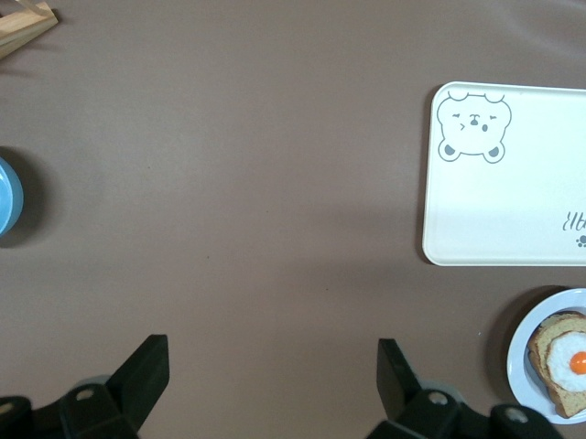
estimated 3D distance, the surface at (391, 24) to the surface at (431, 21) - 2.3 inches
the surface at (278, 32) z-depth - 18.9 inches
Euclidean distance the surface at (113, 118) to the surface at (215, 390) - 16.3 inches
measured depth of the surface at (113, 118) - 18.6 inches
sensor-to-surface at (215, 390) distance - 20.7 inches
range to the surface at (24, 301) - 19.2 inches
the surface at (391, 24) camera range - 19.4 inches
